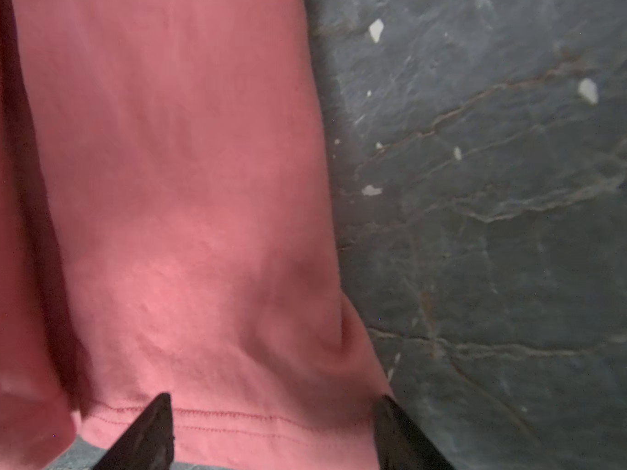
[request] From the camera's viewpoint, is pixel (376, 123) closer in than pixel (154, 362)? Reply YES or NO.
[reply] YES
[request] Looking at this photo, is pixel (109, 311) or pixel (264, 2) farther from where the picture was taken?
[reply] pixel (109, 311)
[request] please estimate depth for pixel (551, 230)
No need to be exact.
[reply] 10 cm
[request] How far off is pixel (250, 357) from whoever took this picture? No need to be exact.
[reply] 11 cm
